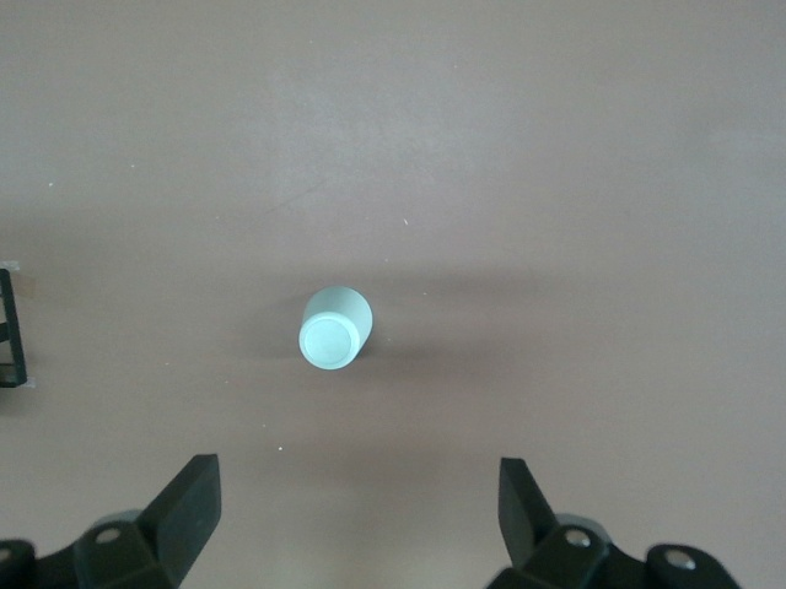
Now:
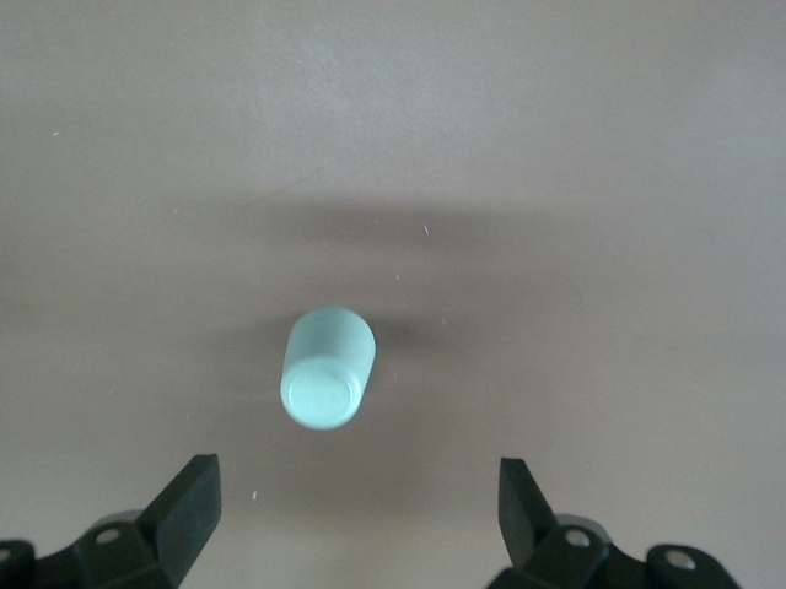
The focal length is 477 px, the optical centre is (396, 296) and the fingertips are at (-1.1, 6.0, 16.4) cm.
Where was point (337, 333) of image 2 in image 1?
[341, 299]
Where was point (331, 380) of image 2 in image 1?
[336, 331]
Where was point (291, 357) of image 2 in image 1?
[306, 317]
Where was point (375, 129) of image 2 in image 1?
[362, 149]
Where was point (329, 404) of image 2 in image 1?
[335, 349]
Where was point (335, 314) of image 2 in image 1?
[340, 290]
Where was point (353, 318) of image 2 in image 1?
[354, 293]
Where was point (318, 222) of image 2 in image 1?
[324, 220]
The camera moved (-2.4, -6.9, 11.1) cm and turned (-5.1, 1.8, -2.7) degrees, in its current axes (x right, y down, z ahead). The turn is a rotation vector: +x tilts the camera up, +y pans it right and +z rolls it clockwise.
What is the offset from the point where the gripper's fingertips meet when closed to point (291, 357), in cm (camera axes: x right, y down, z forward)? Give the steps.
Match in image 1: (306, 317)
Lens distortion: small
Without the rotation = (306, 317) rotated by (5.1, -1.8, 2.7) degrees = (290, 270)
Parallax in y = 270 − 357 = -87 px
Pixels from centre = 270 − 296 = -26 px
Depth = (focal length × move down − pixels from centre × move ahead) / parallax = (477 × (-6.9) − (-26) × 11.1) / (-87) = (-3291.3 − (-288.6)) / (-87) = -3002.7 / (-87) = 34.5 cm
Right of the camera = (x − centre x) × depth / focal length = (291 − 396) × 34.5 / 477 = -7.6 cm
Down from the camera = (y − centre y) × depth / focal length = (357 − 296) × 34.5 / 477 = 4.4 cm
Offset = (right, down, depth) − fingertips = (-7.6, 4.4, 34.5) − (-1.1, 6.0, 16.4) = (-6.5, -1.6, 18.1) cm
Would closing now pinch that exact spot? no
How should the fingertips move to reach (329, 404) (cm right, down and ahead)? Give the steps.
Match in image 1: (335, 349)
Lens distortion: small
Without the rotation = (335, 349) rotated by (5.1, -1.8, 2.7) degrees = (319, 303)
Parallax in y = 303 − 404 = -101 px
Pixels from centre = 303 − 296 = 7 px
Depth = (focal length × move down − pixels from centre × move ahead) / parallax = (477 × (-6.9) − 7 × 11.1) / (-101) = (-3291.3 − 77.7) / (-101) = -3369 / (-101) = 33.4 cm
Right of the camera = (x − centre x) × depth / focal length = (329 − 396) × 33.4 / 477 = -4.7 cm
Down from the camera = (y − centre y) × depth / focal length = (404 − 296) × 33.4 / 477 = 7.6 cm
Offset = (right, down, depth) − fingertips = (-4.7, 7.6, 33.4) − (-1.1, 6.0, 16.4) = (-3.6, 1.6, 17.0) cm
Would closing now pinch that exact spot? no
